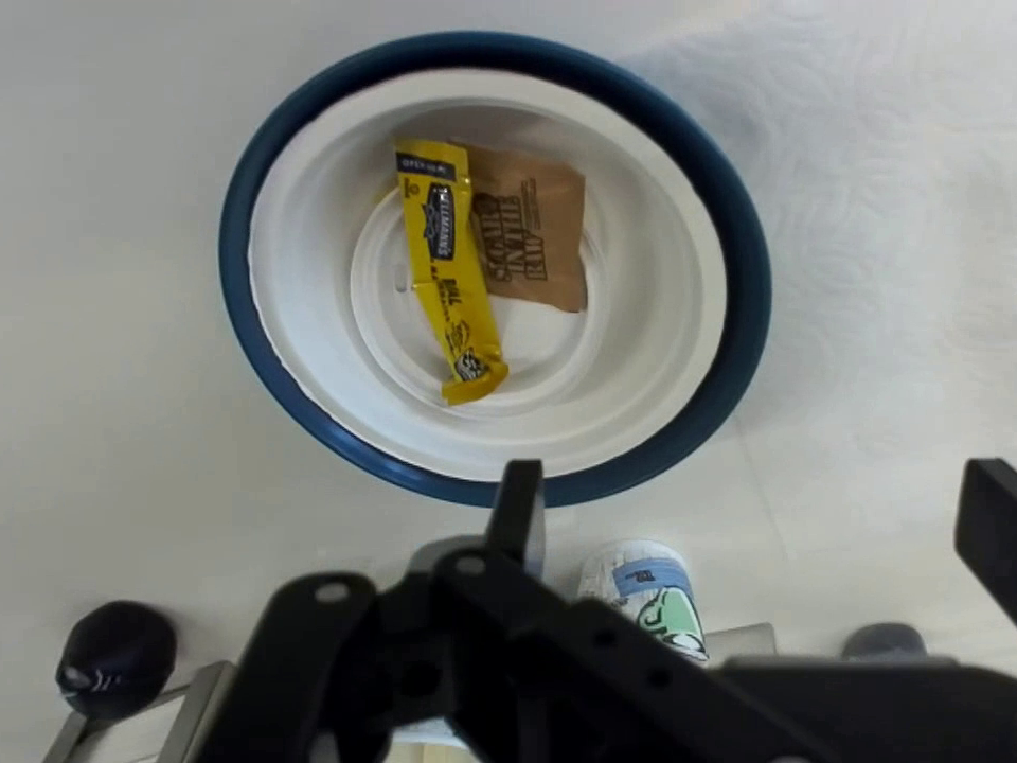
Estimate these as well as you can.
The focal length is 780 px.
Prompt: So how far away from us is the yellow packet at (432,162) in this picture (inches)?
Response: ~9.8 inches

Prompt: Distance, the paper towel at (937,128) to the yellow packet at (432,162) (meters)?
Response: ~0.179 meters

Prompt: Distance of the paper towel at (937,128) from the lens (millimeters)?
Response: ~280 millimeters

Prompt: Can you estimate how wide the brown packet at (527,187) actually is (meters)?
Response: ~0.038 meters

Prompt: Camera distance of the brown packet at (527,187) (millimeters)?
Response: ~256 millimeters

